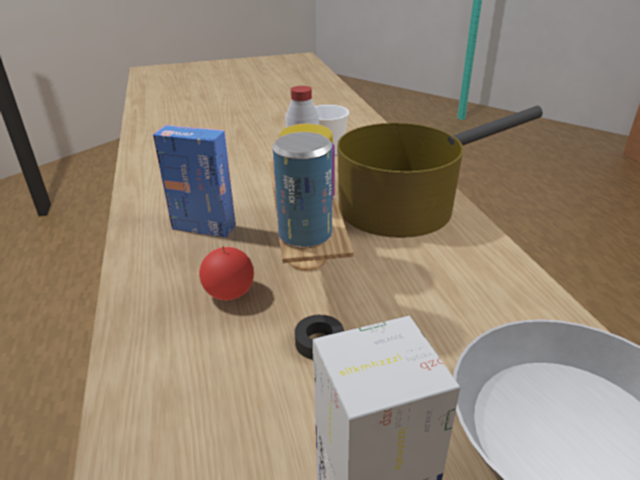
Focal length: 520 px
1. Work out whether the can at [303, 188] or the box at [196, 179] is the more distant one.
The box.
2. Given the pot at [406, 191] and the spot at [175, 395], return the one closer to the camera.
The spot at [175, 395].
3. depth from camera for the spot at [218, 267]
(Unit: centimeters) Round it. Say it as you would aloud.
Sixty-six centimetres.
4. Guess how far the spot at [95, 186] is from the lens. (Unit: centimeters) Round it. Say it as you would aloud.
Two hundred ninety-one centimetres.
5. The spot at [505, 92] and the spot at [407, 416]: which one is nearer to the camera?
The spot at [407, 416].
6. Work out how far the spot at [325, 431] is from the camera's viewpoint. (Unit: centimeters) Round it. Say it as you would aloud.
Thirty-eight centimetres.
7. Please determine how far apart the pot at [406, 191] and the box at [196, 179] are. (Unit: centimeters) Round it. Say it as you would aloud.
Thirty-one centimetres.
